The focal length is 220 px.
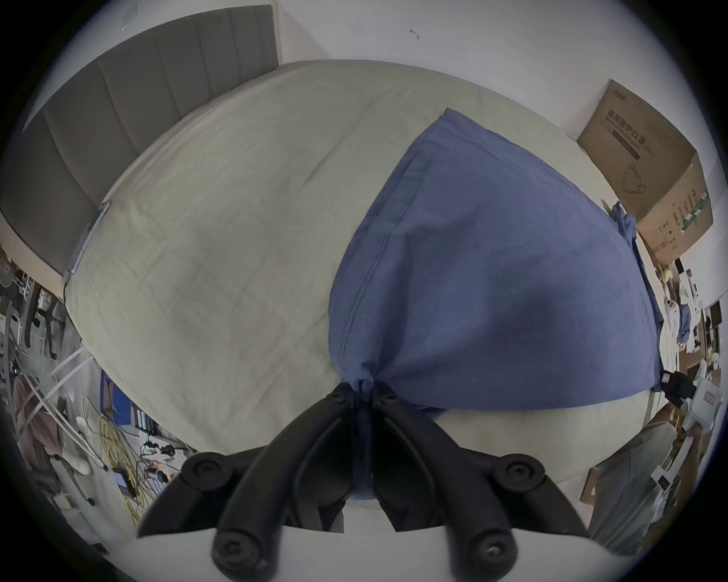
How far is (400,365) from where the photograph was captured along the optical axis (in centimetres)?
12.6

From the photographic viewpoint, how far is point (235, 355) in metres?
0.116

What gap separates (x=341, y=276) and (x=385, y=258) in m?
0.032

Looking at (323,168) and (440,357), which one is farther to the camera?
(323,168)

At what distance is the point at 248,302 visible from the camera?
129 millimetres

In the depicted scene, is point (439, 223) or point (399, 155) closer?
point (439, 223)

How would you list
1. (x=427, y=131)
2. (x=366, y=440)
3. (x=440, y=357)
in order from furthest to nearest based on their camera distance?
(x=427, y=131)
(x=440, y=357)
(x=366, y=440)

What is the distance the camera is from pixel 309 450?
0.182ft

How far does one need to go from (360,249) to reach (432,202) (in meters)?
0.085

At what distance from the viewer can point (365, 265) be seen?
0.473 feet

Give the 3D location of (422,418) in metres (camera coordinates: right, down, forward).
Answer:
(0.022, 0.049, 0.071)

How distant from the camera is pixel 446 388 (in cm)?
12.4

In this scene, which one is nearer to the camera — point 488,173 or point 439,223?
point 439,223

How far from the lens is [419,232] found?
0.159 m

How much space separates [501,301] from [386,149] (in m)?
0.196

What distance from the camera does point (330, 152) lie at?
199mm

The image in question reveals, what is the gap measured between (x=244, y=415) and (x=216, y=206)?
181mm

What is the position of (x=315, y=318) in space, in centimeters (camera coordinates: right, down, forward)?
(-3.0, 1.6, 12.9)

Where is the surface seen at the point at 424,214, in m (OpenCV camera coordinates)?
(0.050, -0.065, 0.167)

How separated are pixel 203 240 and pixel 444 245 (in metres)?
0.201

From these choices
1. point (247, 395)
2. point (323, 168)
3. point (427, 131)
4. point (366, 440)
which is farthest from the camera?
point (427, 131)

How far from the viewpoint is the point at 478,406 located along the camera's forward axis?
0.397ft

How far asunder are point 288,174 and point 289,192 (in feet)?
0.097
